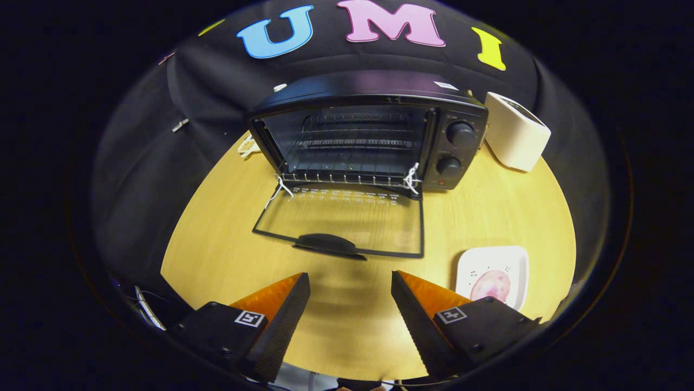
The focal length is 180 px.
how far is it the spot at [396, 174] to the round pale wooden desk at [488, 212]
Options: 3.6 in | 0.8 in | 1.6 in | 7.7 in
7.7 in
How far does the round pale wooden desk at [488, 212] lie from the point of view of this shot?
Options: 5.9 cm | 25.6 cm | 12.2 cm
25.6 cm
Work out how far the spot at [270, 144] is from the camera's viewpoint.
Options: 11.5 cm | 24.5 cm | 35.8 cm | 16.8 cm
24.5 cm
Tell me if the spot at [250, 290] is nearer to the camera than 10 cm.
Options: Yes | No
No
